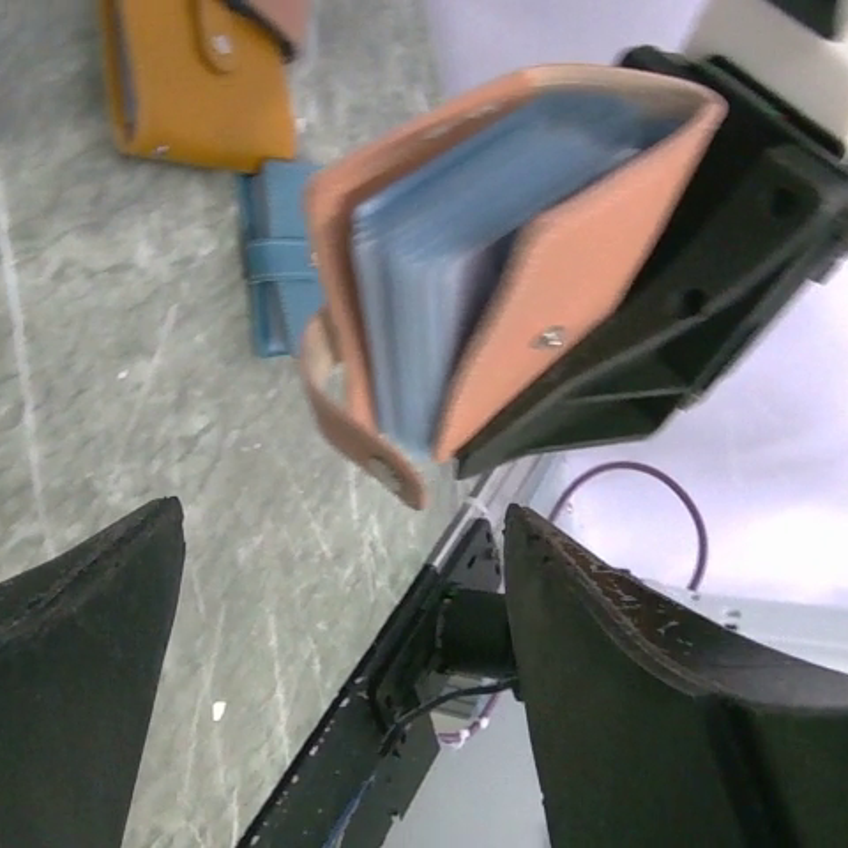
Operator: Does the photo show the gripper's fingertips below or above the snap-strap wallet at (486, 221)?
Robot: Below
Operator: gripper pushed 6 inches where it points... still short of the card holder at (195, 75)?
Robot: Yep
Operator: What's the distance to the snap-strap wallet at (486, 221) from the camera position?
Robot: 6.1 inches
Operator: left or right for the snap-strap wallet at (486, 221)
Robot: Right
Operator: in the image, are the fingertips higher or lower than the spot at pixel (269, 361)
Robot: Lower
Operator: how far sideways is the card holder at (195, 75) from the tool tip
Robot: 3.2 inches left
